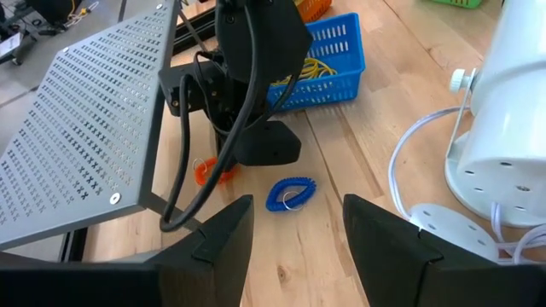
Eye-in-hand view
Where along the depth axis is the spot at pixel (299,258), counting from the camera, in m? I'd say 0.283m.
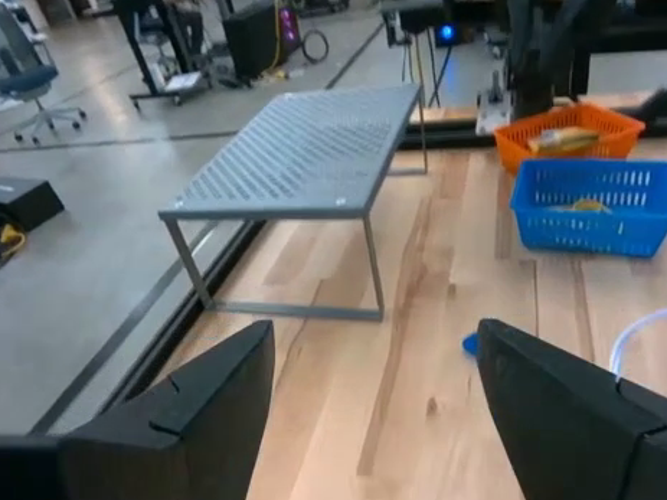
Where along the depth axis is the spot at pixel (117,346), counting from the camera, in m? I'd say 1.841m.
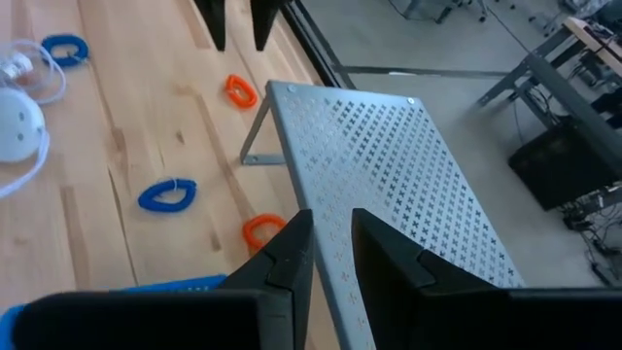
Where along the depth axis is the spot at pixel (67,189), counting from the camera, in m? I'd say 0.313m.
